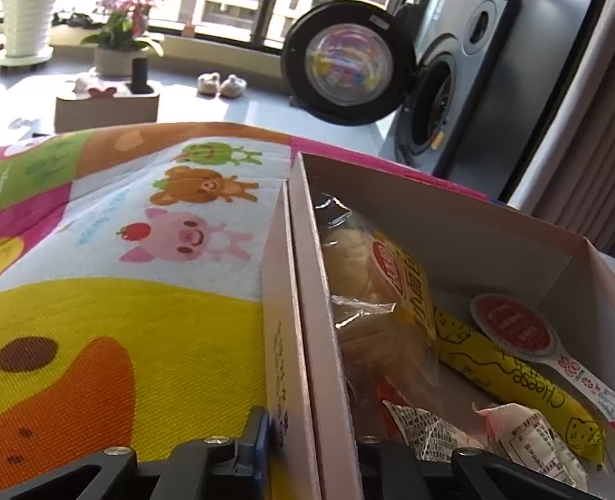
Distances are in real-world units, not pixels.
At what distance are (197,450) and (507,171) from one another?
967 millimetres

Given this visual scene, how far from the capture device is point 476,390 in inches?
8.01

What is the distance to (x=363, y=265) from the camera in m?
0.171

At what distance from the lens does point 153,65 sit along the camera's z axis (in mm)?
2152

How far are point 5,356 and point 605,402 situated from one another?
11.35 inches

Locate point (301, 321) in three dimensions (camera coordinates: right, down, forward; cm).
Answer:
(-0.2, 2.0, 12.7)

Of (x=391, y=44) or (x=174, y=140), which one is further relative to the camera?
(x=391, y=44)

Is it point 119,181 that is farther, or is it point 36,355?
point 119,181

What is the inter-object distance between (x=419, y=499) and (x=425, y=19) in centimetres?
206.6

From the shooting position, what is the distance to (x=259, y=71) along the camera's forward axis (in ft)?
7.485

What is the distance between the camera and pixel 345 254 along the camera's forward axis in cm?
17.5

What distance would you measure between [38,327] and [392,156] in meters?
1.579

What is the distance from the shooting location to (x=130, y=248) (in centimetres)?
22.4

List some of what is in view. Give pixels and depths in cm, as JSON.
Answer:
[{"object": "cardboard box", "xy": [309, 335], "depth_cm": 11.8}]

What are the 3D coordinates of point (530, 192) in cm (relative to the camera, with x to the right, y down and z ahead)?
(42.9, -12.2, 79.6)

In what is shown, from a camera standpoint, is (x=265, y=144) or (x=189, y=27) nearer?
(x=265, y=144)

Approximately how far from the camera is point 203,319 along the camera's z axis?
193 mm

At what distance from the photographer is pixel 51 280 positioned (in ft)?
0.654
